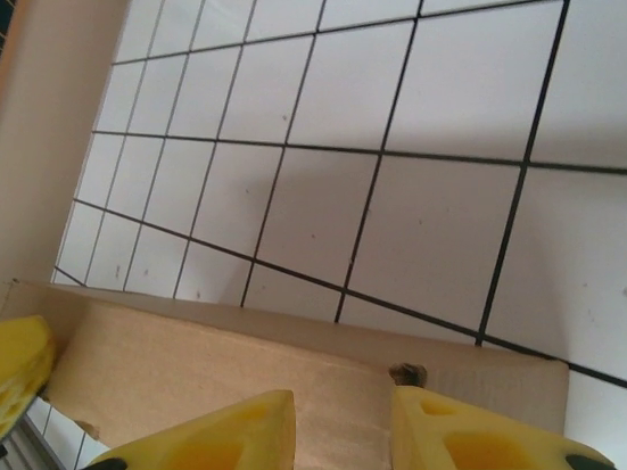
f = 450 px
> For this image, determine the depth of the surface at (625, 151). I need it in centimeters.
Depth: 21.8 cm.
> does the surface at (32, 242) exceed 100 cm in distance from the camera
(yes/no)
No
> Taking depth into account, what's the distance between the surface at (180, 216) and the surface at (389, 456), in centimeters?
roughly 40.5 cm
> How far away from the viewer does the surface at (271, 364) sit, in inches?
5.2 in.
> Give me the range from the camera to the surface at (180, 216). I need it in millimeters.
Roughly 466 mm.
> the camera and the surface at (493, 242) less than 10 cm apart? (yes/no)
No
